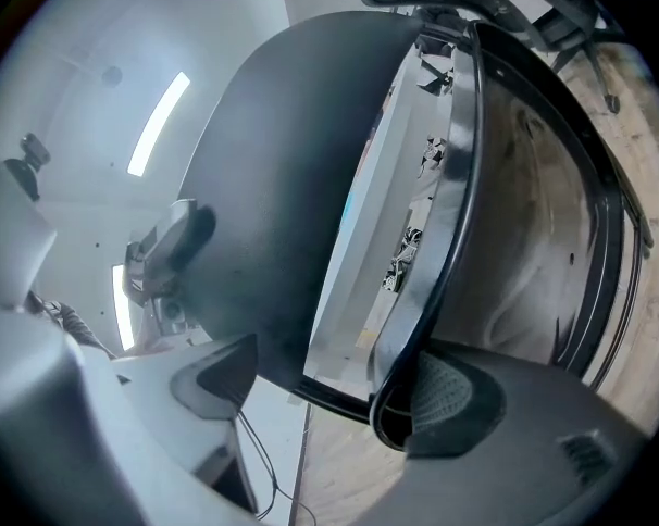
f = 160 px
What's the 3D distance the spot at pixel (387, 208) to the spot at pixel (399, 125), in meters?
0.113 m

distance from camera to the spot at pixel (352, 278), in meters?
0.187 m

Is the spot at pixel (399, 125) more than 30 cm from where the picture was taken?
no

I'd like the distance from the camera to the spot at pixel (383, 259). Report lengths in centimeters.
21.6 cm

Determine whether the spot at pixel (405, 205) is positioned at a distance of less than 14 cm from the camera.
no

